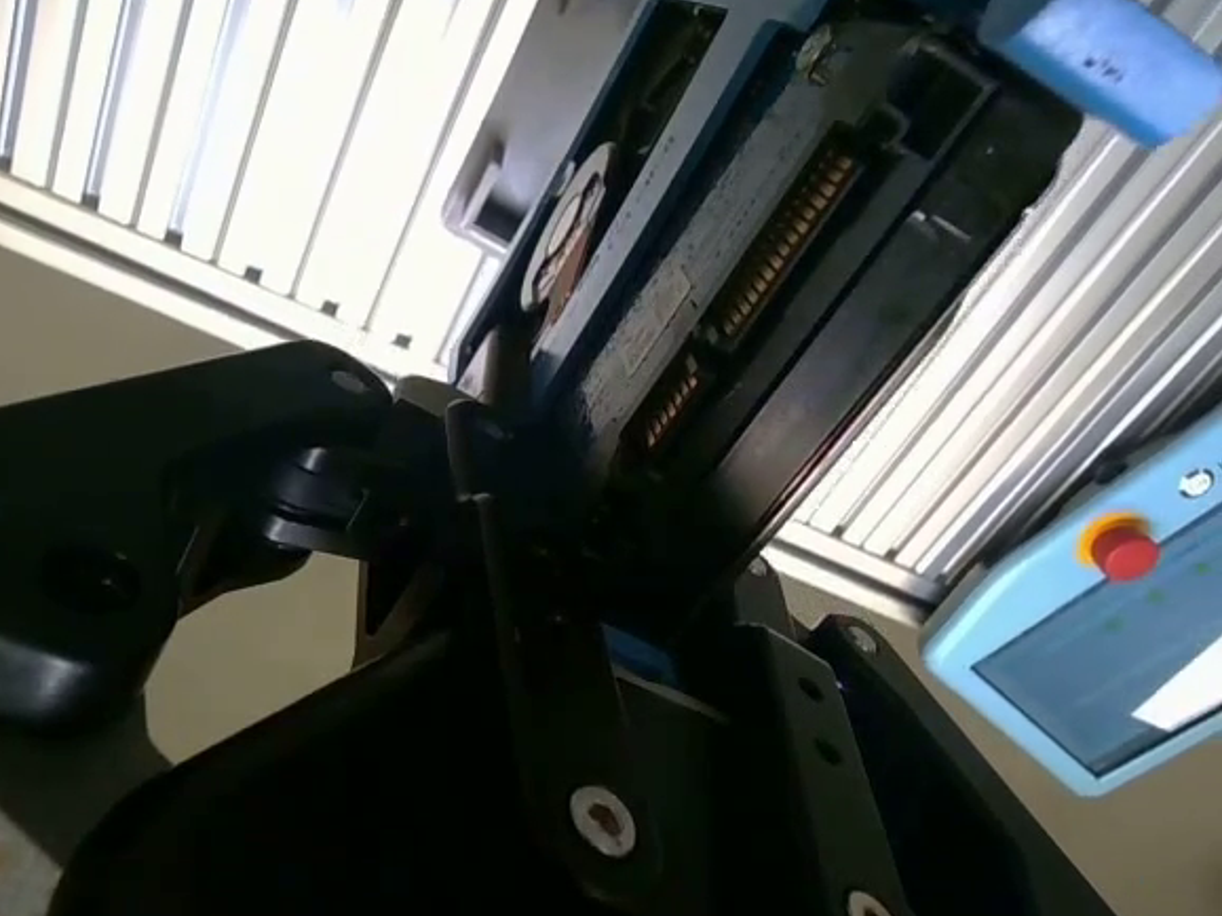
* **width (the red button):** 3.1 cm
